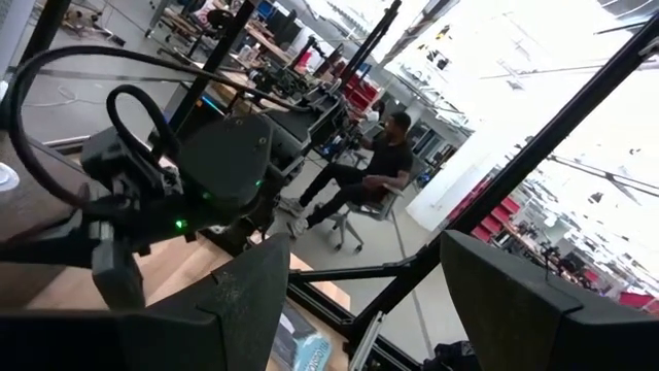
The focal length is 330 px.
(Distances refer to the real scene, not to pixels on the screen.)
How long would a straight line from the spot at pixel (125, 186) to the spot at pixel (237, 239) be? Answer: 0.519 m
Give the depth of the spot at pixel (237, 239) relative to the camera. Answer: 0.763 m
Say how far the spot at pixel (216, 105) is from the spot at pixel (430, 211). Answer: 3.670 m
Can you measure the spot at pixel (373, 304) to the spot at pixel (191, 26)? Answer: 5.138 m
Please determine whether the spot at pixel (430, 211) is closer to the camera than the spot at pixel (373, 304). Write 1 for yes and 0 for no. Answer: 0
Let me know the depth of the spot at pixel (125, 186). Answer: 0.260 m
